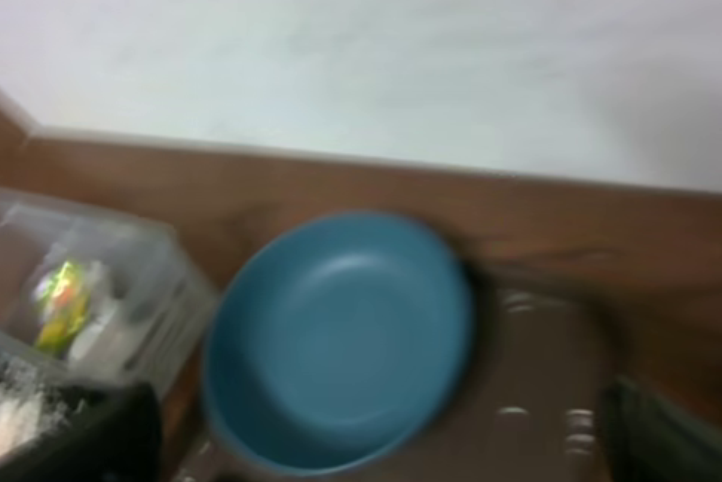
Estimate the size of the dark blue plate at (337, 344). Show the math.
True size ~ 20.0 cm
Edge pixels: (285, 472), (392, 215)
Size in pixels = sqrt((392 - 285)**2 + (472 - 215)**2) = 278 px
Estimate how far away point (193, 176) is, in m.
0.589
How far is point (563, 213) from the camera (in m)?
0.398
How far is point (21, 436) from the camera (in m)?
0.439
